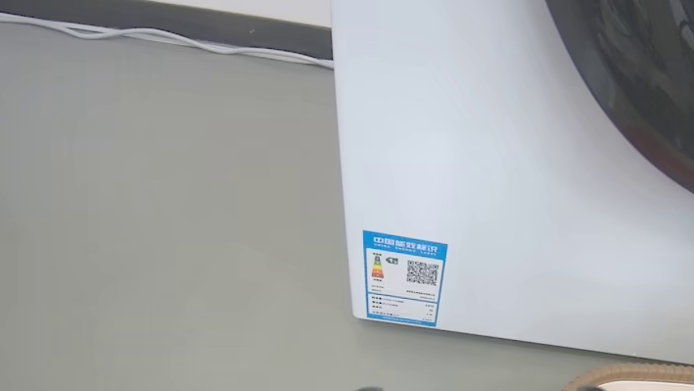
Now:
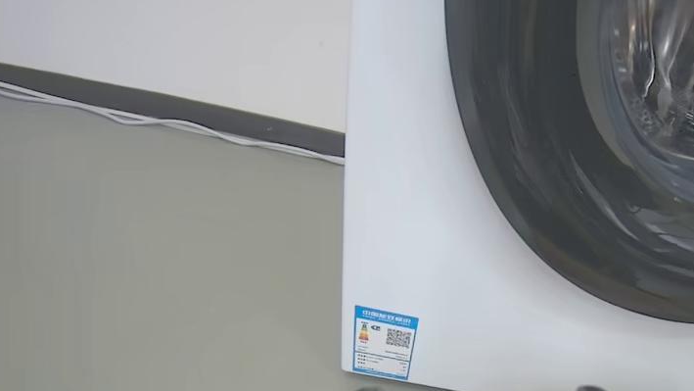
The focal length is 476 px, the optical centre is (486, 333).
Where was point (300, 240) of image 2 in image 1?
[296, 161]
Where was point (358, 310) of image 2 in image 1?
[368, 237]
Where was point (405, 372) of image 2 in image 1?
[433, 317]
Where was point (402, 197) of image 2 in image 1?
[417, 55]
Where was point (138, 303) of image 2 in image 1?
[104, 246]
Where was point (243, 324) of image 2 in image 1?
[231, 266]
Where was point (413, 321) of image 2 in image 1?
[440, 250]
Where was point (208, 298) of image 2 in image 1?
[188, 236]
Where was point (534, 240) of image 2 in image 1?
[622, 111]
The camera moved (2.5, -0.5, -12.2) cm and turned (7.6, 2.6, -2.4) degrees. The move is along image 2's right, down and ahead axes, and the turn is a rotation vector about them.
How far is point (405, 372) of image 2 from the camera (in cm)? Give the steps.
Match in image 1: (433, 317)
Lens distortion: small
Corrected for the turn = (433, 317) rotated by (-7.6, -2.6, 2.4) degrees = (410, 378)
Parallax in y = 378 − 372 = 6 px, too small to triangulate
Depth by eye ≈ 56.7 cm
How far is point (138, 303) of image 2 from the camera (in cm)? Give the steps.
Match in image 1: (104, 246)
Lens distortion: too large to triangulate
Depth by eye ≈ 60.5 cm
